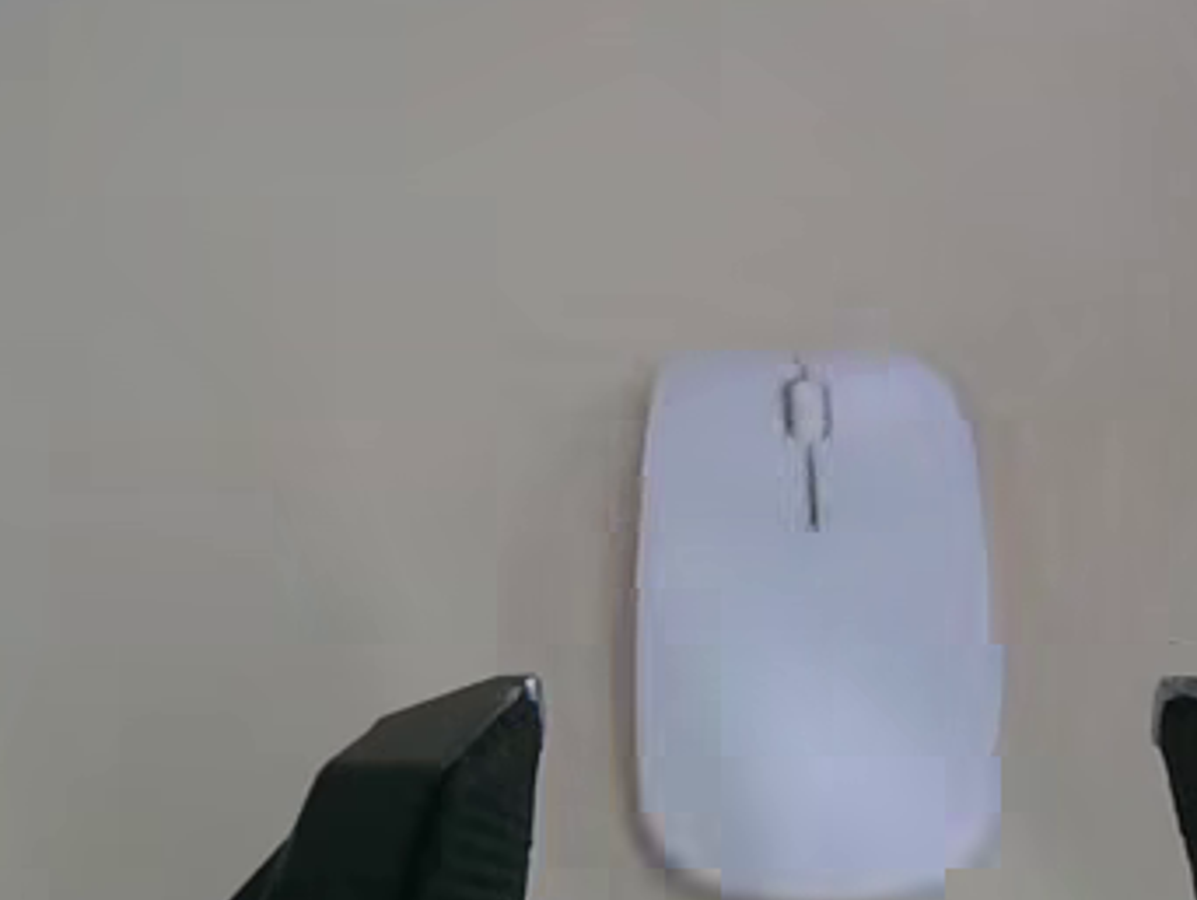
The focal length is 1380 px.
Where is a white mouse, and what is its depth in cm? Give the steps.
Location: (817, 660)
Opposite edges: (638, 630), (992, 630)
Apparent span = 992 − 638 = 354 px
Physical span ≈ 5.3 cm
Distance = focal length × physical span / apparent span = 1380 × 5.3 / 354 = 20.7 cm
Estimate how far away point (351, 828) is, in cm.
7.1
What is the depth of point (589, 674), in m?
0.21
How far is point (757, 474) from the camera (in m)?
0.22
